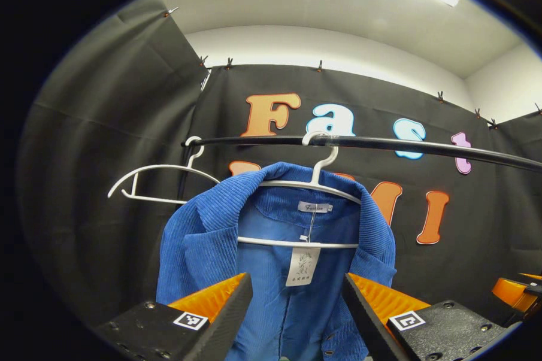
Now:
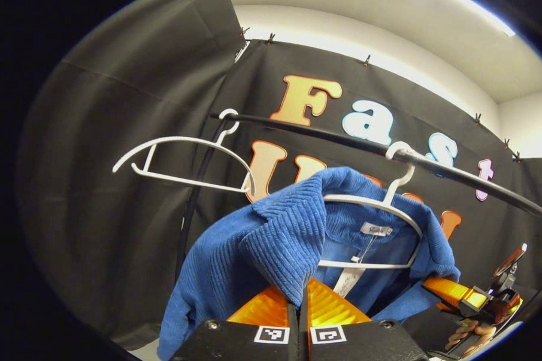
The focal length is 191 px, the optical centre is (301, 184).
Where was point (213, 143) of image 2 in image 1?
[183, 167]
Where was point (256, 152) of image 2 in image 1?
[233, 171]
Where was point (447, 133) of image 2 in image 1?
[411, 116]
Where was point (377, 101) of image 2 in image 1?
[335, 102]
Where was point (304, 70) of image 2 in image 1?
[263, 88]
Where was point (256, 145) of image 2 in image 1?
[232, 165]
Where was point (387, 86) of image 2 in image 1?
[343, 86]
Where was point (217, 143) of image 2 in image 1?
[188, 167]
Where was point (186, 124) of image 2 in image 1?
[167, 158]
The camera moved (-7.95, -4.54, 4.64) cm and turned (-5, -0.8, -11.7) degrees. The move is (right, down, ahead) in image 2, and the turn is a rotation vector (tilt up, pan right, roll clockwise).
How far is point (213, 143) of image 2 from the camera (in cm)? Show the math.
In image 1: (183, 167)
Lens distortion: too large to triangulate
Estimated depth ≈ 36.1 cm
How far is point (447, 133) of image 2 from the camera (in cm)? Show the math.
In image 1: (411, 116)
Lens distortion: too large to triangulate
Estimated depth ≈ 69.2 cm
